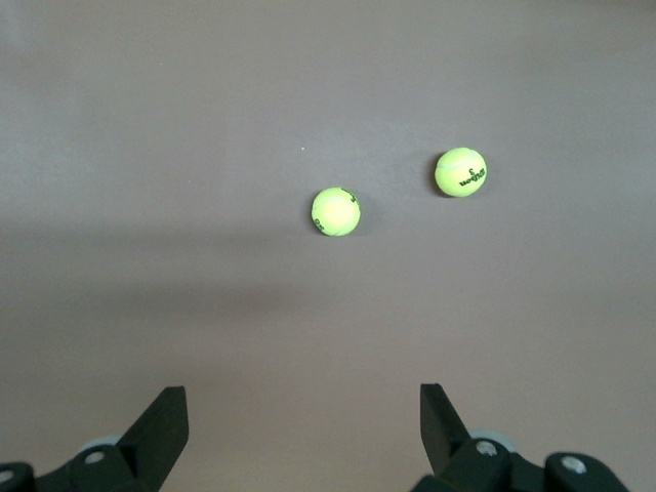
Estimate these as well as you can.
What width must the gripper clear to close on the yellow-green tennis ball @ <461, 171>?
Answer: roughly 68 mm
What's the distance from my viewpoint to the yellow-green tennis ball @ <461, 171>?
Answer: roughly 537 mm
